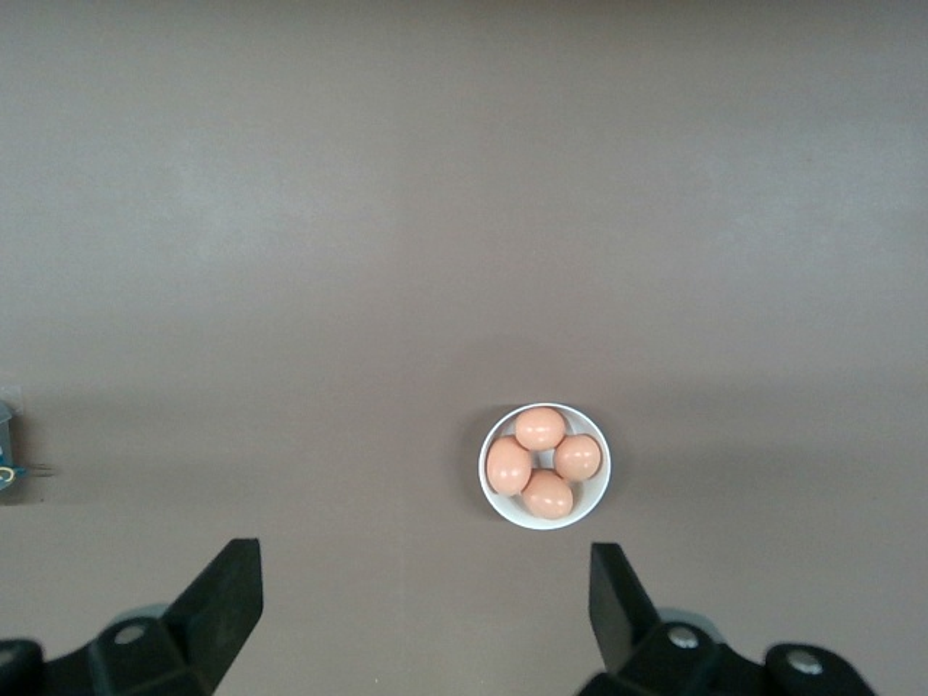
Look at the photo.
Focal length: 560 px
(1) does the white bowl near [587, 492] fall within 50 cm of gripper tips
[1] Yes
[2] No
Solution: [1] Yes
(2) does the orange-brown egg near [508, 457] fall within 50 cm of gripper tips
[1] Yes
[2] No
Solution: [1] Yes
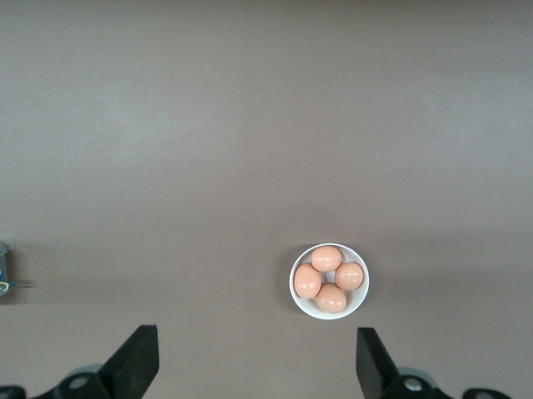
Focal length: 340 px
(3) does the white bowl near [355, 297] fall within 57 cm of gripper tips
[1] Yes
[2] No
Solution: [1] Yes
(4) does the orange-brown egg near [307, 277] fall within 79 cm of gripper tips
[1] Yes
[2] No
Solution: [1] Yes
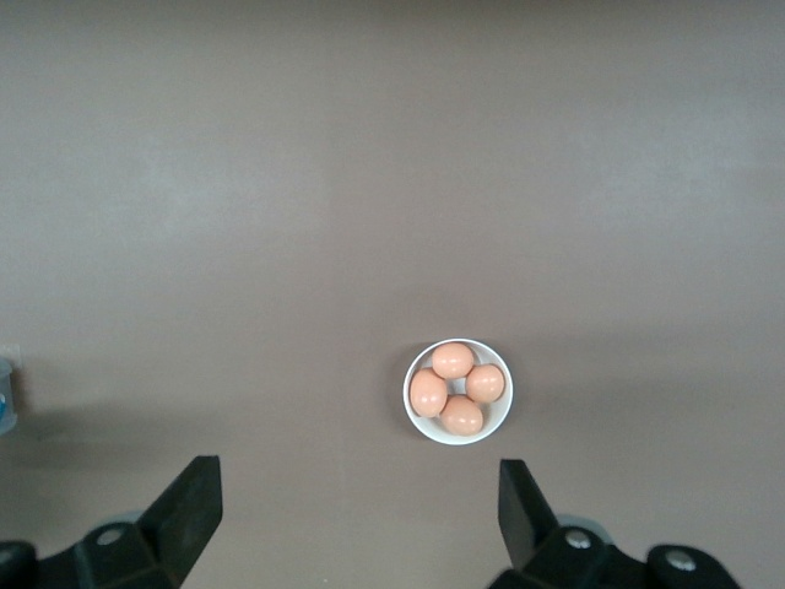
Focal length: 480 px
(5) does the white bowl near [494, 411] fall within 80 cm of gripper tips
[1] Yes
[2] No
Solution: [1] Yes
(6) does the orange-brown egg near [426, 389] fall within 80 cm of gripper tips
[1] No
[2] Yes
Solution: [2] Yes
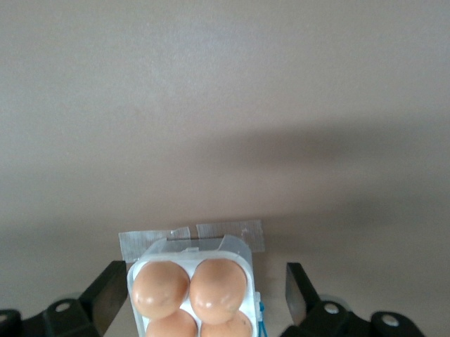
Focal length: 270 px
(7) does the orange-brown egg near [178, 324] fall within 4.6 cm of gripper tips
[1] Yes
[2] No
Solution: [2] No
